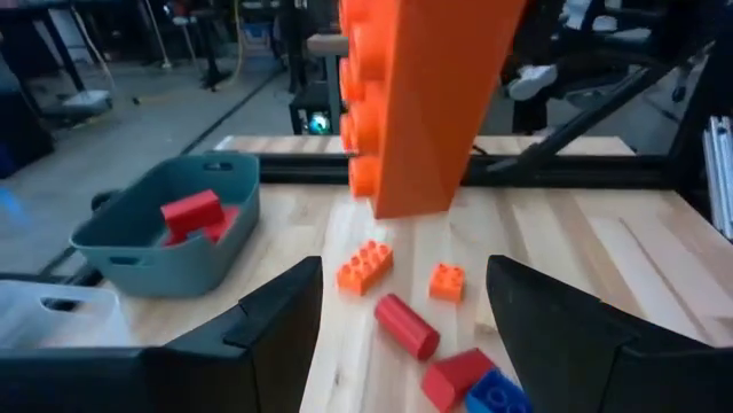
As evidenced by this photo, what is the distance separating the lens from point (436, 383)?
28.6 centimetres

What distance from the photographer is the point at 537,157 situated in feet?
1.72

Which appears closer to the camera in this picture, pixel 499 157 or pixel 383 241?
pixel 383 241

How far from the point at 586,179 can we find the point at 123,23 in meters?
4.71

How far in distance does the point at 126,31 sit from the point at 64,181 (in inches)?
89.03

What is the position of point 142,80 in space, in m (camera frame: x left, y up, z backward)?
(2.649, 1.498, -4.277)

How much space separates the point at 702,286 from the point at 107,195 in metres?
0.73

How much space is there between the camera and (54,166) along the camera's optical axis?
2.58m

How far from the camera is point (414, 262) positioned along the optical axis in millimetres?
428

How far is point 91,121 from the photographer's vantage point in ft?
10.87

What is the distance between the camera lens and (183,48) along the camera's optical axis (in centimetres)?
399.0

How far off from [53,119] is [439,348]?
3807 mm

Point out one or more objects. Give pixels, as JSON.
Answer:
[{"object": "brick", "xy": [417, 103]}]

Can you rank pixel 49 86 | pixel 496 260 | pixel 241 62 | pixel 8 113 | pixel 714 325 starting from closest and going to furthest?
pixel 496 260 < pixel 714 325 < pixel 8 113 < pixel 49 86 < pixel 241 62

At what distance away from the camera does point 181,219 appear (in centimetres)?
43.6

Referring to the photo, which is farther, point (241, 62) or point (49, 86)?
point (241, 62)

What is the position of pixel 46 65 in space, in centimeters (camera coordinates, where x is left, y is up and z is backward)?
(275.7, 122.2, -312.6)

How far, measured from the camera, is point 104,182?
7.699 feet
